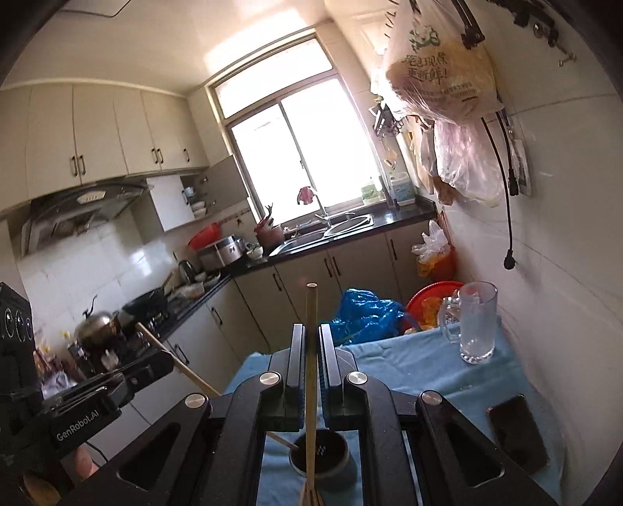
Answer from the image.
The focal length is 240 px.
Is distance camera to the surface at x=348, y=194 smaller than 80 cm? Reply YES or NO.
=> NO
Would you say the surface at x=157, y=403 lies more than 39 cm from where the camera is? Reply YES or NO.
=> YES
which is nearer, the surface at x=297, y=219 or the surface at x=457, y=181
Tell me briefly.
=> The surface at x=457, y=181 is closer to the camera.
